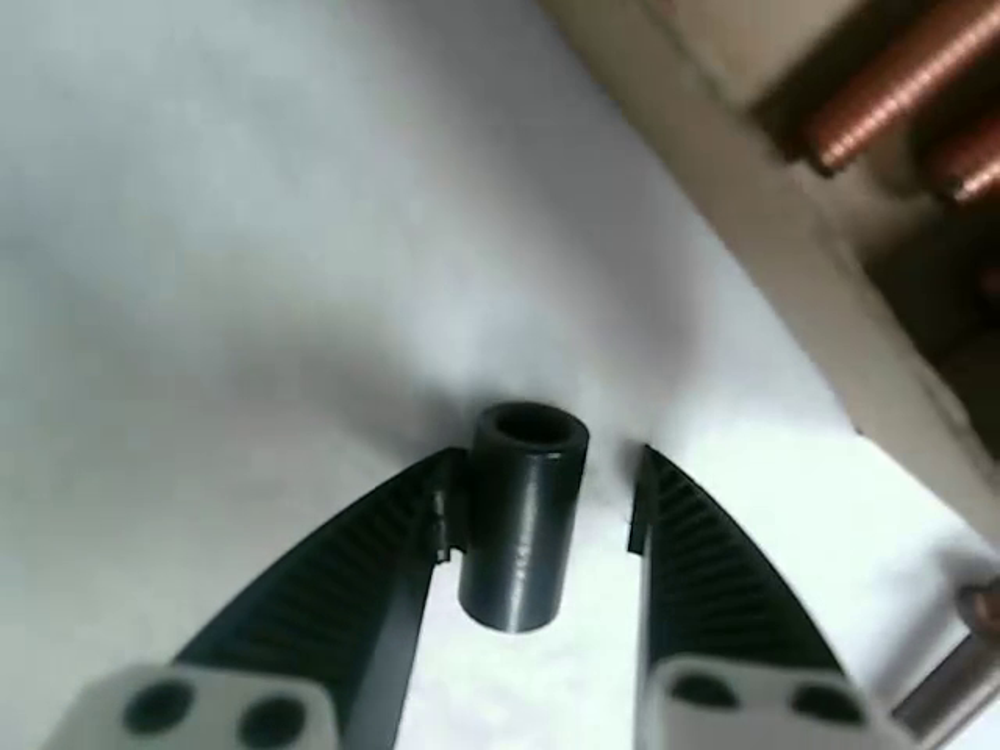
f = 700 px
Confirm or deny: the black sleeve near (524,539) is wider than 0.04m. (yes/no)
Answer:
No
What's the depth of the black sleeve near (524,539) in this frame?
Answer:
About 12.2cm.
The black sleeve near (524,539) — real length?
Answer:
I make the black sleeve near (524,539) about 4.3cm.
